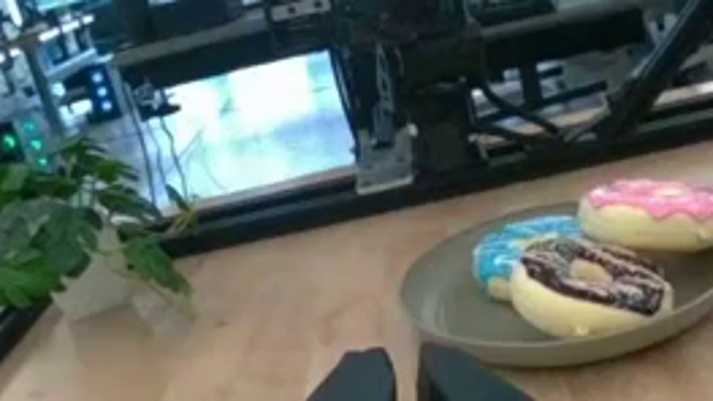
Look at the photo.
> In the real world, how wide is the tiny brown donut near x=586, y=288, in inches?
The estimated width of the tiny brown donut near x=586, y=288 is 3.0 inches.
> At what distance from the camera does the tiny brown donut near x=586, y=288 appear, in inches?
Looking through the camera, the tiny brown donut near x=586, y=288 is about 17.3 inches away.
